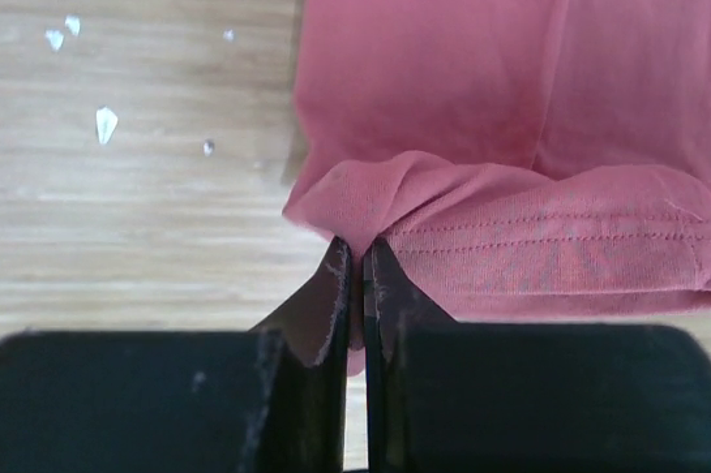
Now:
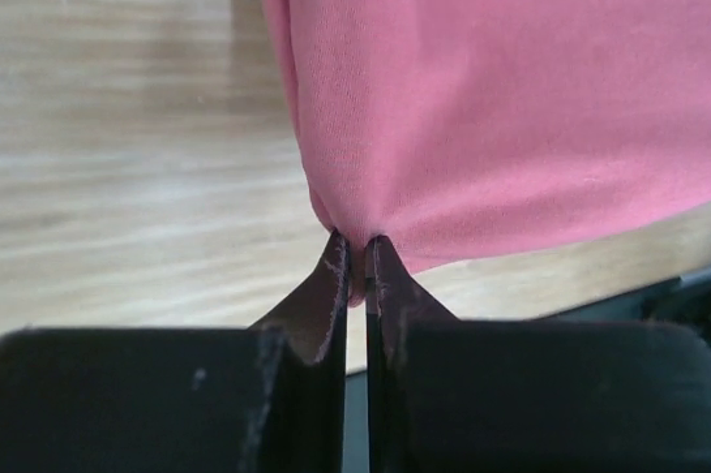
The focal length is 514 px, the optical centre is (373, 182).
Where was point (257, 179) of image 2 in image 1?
hidden
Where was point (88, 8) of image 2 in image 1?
[186, 195]
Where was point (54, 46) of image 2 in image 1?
[164, 218]
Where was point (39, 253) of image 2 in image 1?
hidden
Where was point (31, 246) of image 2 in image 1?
hidden
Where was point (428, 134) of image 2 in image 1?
hidden
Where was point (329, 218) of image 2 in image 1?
moved
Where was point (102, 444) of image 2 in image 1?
on the gripper
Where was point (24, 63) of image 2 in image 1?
[145, 227]
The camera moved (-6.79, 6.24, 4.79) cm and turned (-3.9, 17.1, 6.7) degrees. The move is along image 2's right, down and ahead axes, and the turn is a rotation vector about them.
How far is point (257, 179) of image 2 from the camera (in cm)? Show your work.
In image 1: hidden, so can't triangulate
Depth ~ 21.6 cm
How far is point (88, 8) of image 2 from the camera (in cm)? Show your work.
In image 1: (186, 195)
Lens distortion: small
Without the rotation = (186, 195) rotated by (3.9, -17.1, -6.7) degrees = (-14, 195)
Disparity in y = 195 - 8 = 187 px
Pixels from centre = 195 - 182 = 13 px
Depth = (focal length * move down - pixels from centre * move ahead) / disparity = (514 * 6.24 - 13 * 4.79) / 187 = (3207.36 - 62.27) / 187 = 3145.09 / 187 = 16.8 cm
